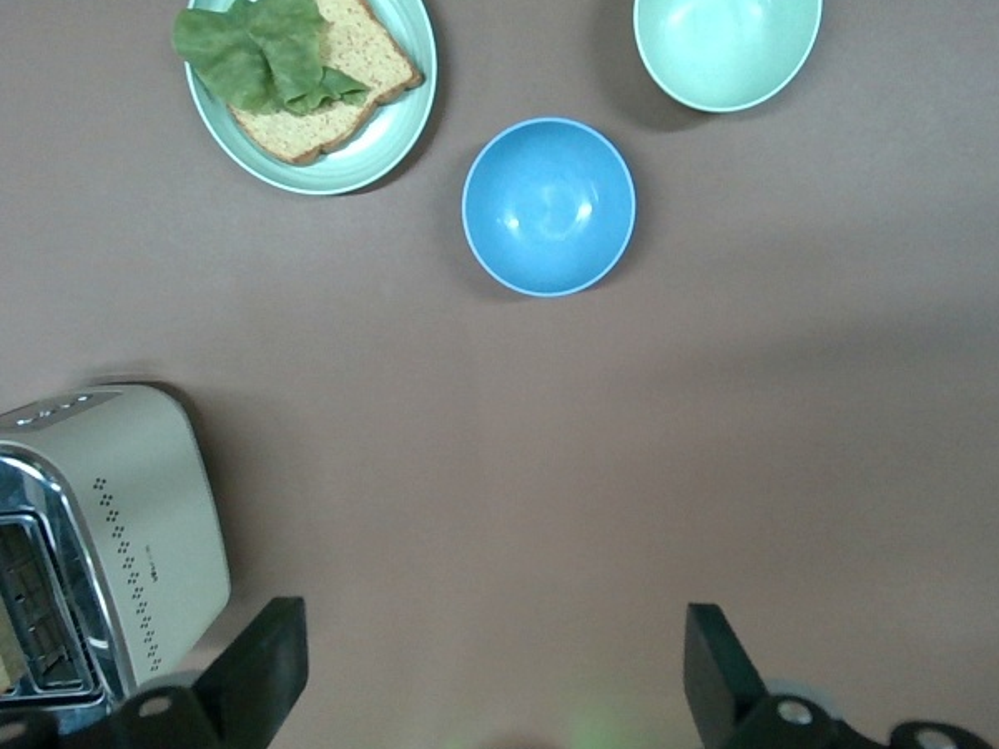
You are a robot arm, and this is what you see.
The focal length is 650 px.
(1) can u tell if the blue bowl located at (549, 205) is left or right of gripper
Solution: right
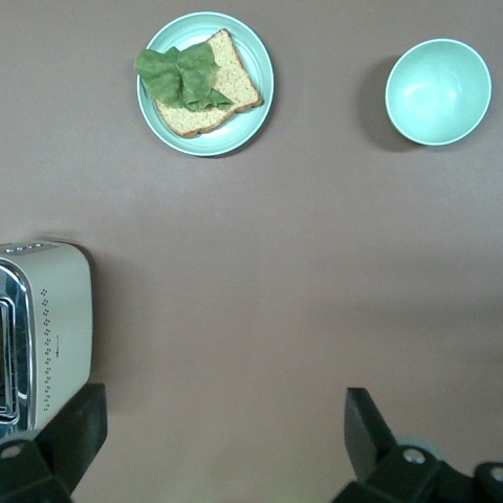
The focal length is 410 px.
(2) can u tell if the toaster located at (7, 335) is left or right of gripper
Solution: left
